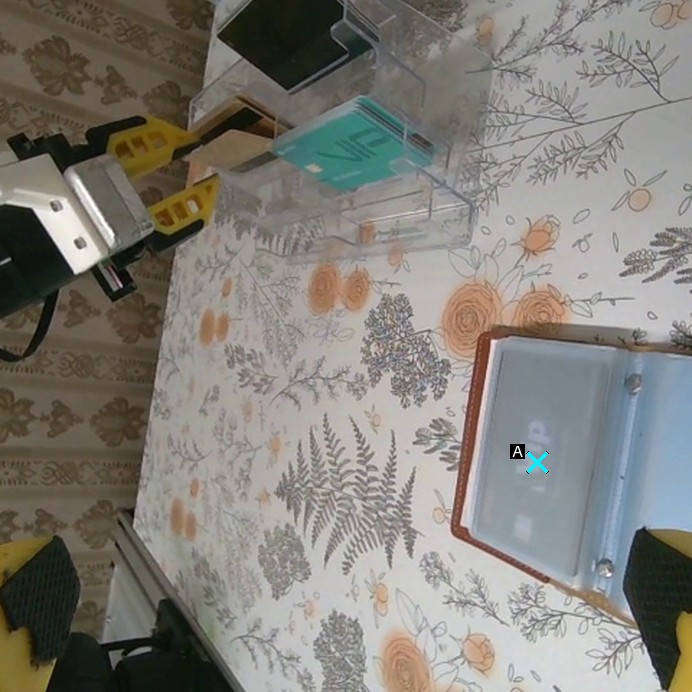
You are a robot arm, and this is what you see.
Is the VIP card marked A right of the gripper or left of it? right
